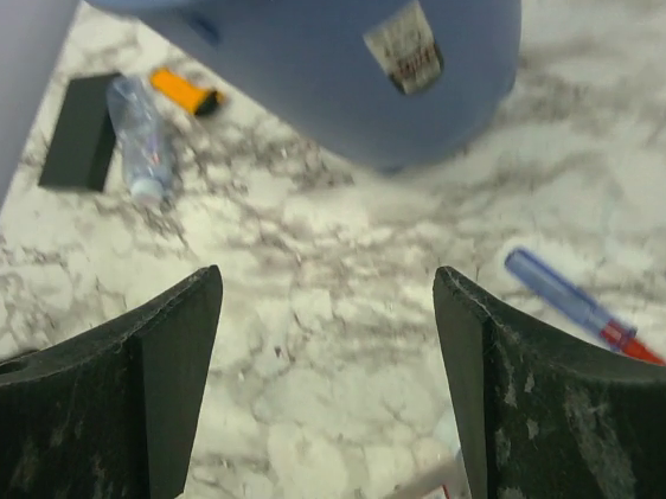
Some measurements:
The bin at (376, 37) lies ahead of the gripper tips, along the gripper axis, by 12.4 cm.
The left-right offset of the bin with respect to the end effector is 2.2 cm right.
